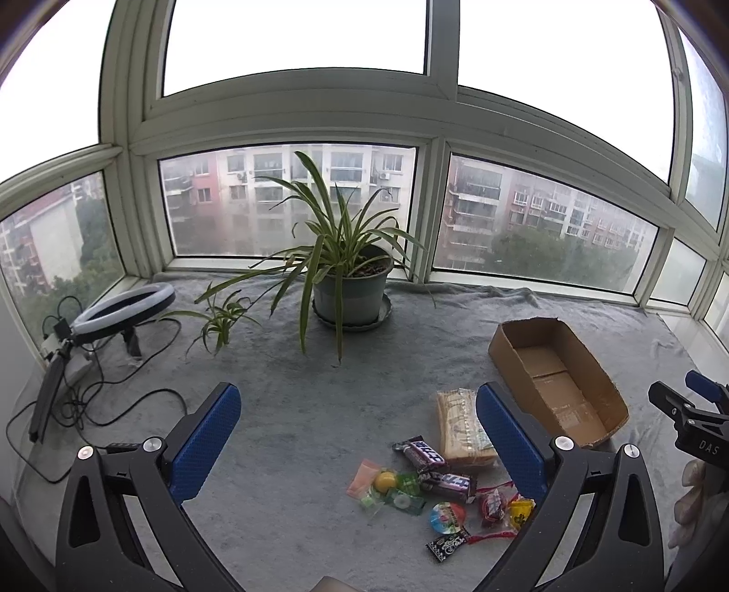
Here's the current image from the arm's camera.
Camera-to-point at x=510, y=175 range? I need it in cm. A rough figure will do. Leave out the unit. 52
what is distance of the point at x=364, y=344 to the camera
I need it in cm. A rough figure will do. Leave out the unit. 47
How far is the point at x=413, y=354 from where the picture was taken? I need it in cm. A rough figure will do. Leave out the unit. 46
